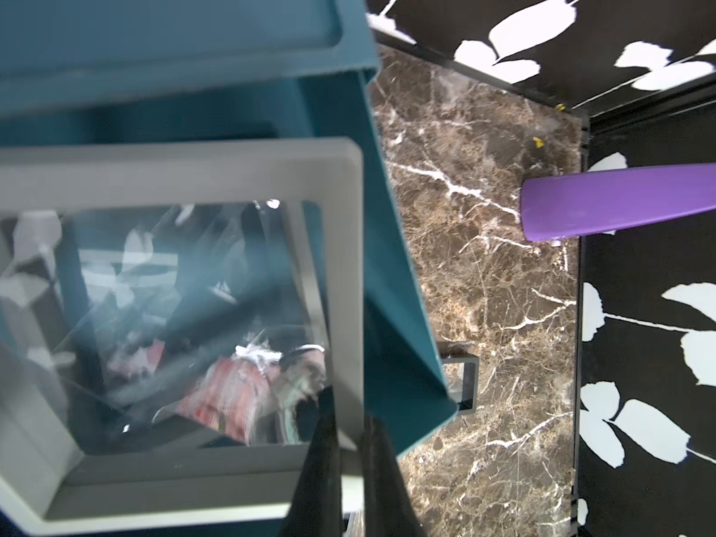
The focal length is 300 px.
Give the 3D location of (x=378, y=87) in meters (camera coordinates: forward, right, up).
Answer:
(0.347, 0.024, 0.198)

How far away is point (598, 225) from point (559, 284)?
0.143 metres

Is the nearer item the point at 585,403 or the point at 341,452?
the point at 341,452

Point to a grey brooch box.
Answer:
(342, 279)

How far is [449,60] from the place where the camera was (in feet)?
1.297

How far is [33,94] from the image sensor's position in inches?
2.54

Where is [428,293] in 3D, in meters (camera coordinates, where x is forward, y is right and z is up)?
(0.387, 0.091, -0.030)

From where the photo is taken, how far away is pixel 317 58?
0.289 ft

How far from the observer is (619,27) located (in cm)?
34.7

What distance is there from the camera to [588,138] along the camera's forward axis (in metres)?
0.552

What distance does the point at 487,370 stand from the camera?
1.417 ft

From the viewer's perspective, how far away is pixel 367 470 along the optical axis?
74 millimetres

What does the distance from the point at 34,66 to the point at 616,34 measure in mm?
533

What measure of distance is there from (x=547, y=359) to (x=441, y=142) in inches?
14.22

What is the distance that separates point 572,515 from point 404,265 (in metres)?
0.679

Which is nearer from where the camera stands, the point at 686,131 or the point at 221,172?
the point at 221,172

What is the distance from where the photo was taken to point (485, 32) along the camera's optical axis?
0.363 metres

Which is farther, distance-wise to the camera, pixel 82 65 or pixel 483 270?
pixel 483 270
